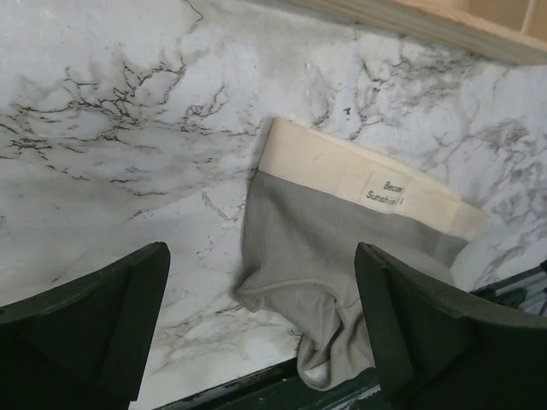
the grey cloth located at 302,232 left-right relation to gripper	right
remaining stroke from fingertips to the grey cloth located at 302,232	61 millimetres
